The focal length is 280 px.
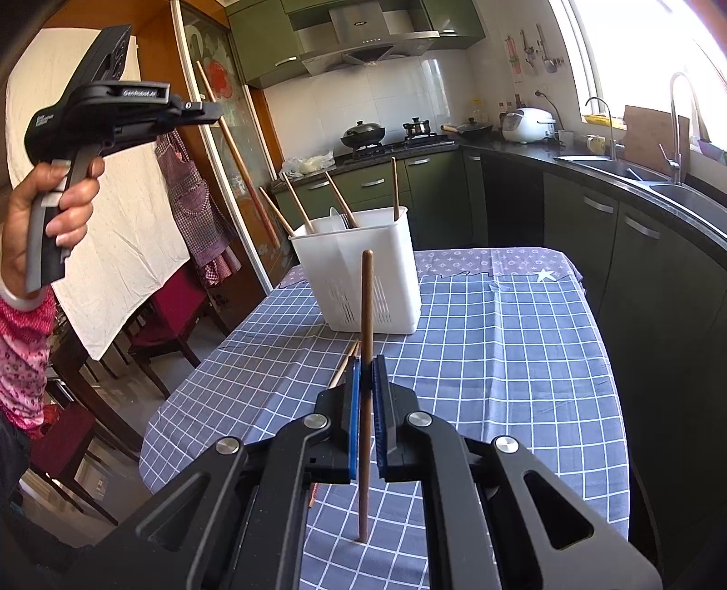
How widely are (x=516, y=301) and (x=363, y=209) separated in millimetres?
1577

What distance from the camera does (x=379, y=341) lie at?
37.8 centimetres

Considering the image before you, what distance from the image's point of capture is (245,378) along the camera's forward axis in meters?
0.38

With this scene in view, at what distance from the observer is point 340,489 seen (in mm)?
218

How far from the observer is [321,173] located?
1642mm

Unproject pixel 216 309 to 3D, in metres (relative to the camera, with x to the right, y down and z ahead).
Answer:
(-0.919, 0.062, 1.621)

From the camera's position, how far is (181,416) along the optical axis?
335 mm

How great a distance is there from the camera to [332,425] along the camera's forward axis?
0.08m

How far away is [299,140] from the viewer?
1.97 metres

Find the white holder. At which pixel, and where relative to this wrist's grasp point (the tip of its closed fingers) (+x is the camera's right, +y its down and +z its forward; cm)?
(390, 282), offset (3.3, -5.7, 19.7)

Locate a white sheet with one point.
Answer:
[113, 226]

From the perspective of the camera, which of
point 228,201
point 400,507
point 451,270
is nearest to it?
point 400,507

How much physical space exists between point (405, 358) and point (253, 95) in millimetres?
2201

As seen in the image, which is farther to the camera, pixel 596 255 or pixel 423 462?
pixel 596 255

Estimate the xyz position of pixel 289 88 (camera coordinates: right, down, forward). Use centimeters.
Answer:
(-57.5, -169.8, 173.0)

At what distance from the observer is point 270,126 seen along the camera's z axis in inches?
72.48

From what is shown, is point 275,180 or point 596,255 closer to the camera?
point 596,255

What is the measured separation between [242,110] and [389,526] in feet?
6.77

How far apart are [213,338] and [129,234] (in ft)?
3.88
